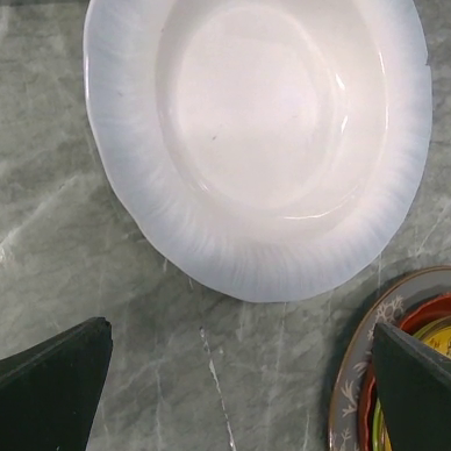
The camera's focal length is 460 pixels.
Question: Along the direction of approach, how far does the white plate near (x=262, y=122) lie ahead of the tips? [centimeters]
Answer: About 15 cm along the axis.

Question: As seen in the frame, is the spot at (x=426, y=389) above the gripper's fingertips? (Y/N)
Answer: N.

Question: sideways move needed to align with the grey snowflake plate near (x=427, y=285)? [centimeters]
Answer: Just about 12 cm right.

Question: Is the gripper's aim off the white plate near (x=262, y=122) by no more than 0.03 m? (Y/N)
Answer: Y

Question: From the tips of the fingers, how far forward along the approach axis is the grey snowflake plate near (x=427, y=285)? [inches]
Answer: About 5 in.

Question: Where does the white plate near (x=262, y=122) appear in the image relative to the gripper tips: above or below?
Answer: In the image, the white plate near (x=262, y=122) is above the gripper tips.

